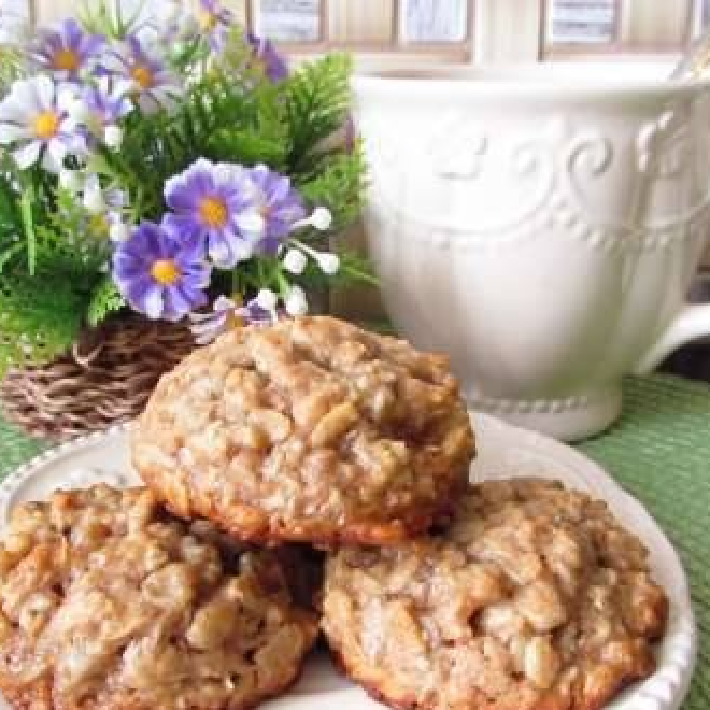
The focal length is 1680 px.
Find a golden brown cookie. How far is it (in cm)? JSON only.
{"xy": [308, 435], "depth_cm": 32.1}
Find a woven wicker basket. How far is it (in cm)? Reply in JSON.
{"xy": [93, 379], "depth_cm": 41.0}
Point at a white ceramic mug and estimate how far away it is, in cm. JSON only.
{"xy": [581, 222], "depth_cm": 39.9}
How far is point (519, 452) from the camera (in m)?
0.385
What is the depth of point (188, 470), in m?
0.325
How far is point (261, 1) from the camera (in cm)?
47.6
